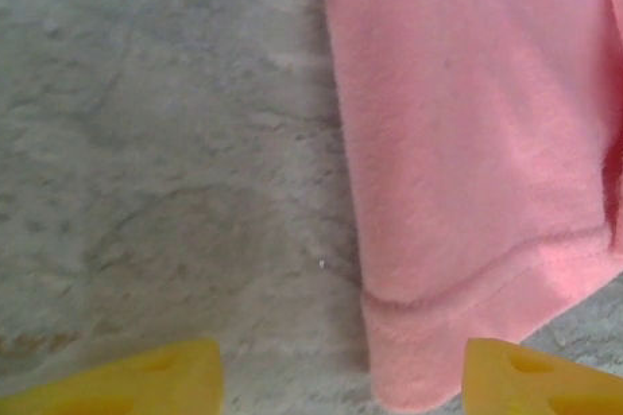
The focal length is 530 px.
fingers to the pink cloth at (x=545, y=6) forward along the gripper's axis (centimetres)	5.7
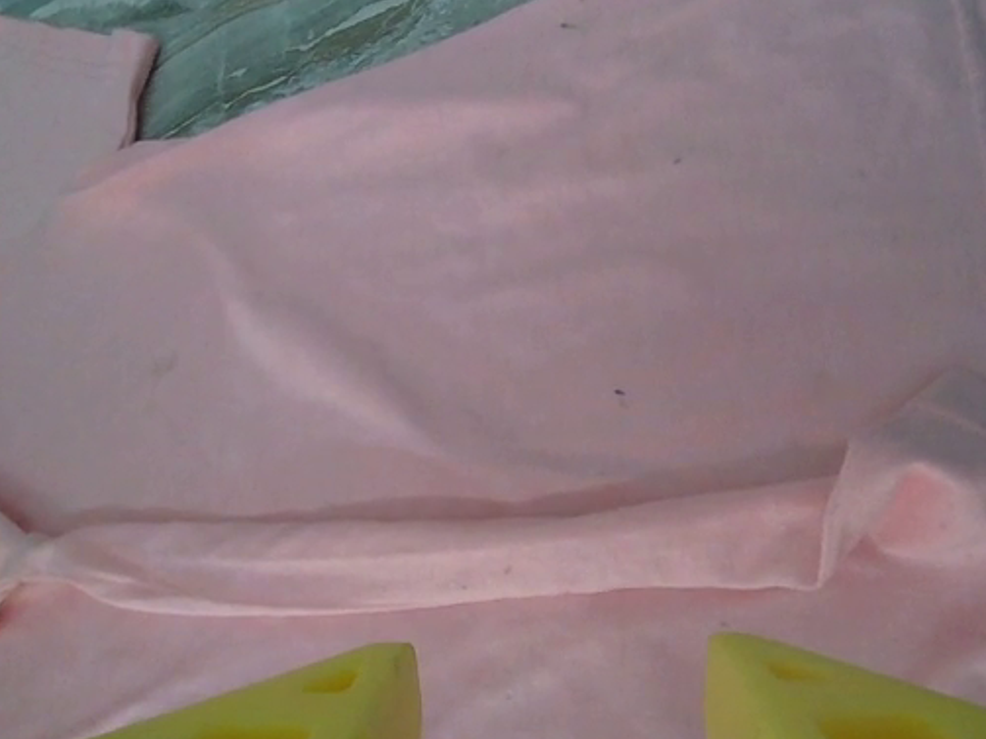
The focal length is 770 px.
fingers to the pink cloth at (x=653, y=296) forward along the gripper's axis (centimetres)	16.4
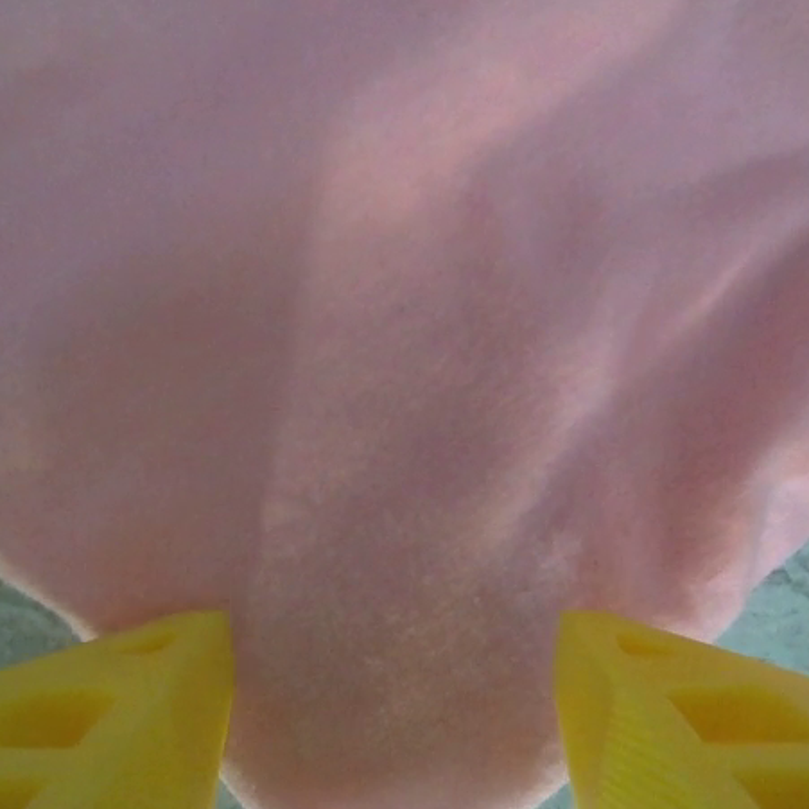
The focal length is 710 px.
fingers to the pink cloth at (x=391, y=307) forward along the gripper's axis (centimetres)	2.1
